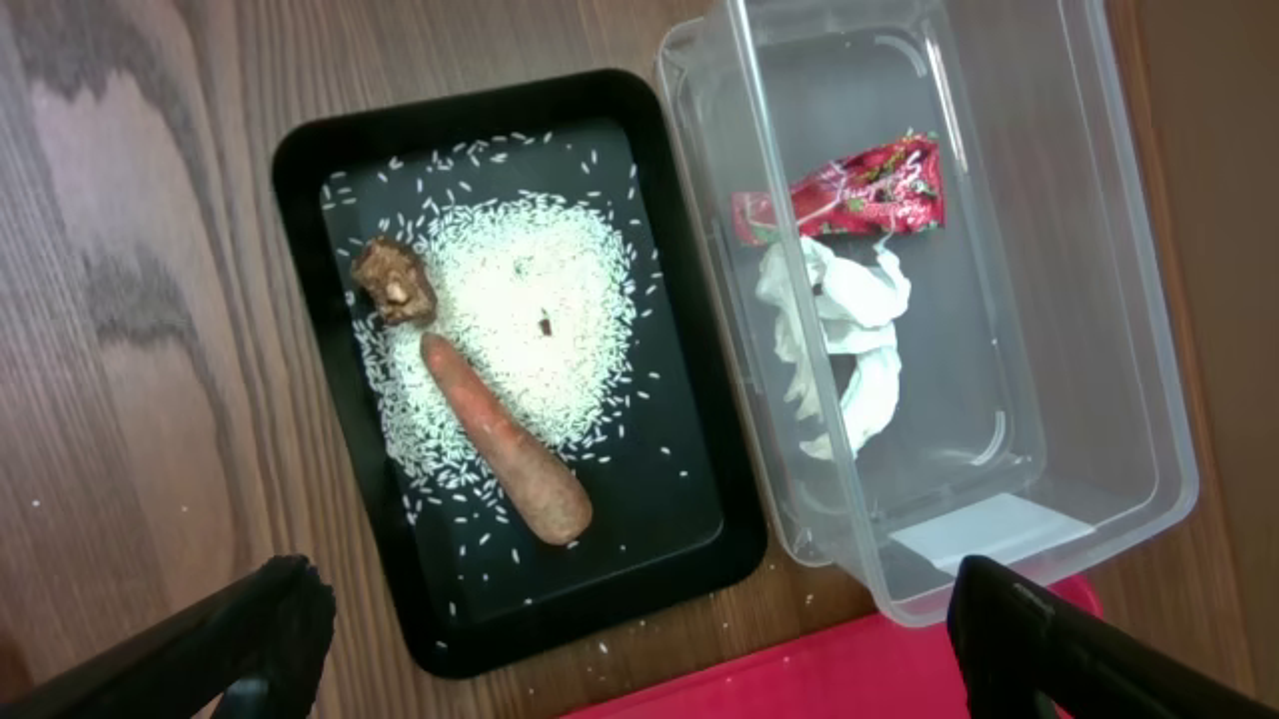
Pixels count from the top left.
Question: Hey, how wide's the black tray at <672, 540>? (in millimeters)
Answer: I'd say 197 mm.

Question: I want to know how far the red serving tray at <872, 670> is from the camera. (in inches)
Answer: Looks like 15.7 in.

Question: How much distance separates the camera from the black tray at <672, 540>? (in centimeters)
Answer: The depth is 37.2 cm.

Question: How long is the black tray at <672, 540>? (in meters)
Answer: It's 0.279 m long.

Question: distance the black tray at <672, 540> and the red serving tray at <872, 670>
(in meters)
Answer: Close to 0.156 m.

